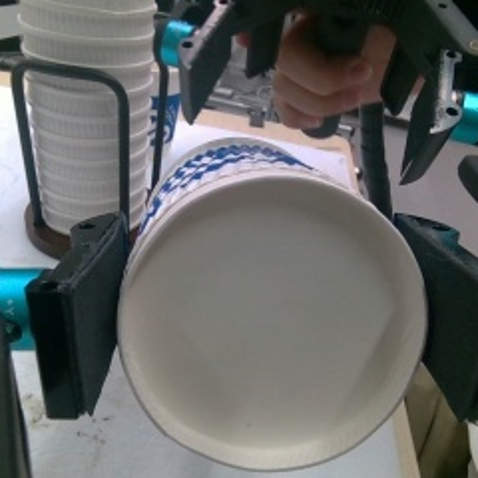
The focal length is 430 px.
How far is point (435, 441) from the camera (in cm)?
33.3
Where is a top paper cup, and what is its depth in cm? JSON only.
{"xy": [273, 311], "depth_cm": 7.9}
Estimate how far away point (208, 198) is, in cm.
7.3
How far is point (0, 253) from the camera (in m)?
0.295
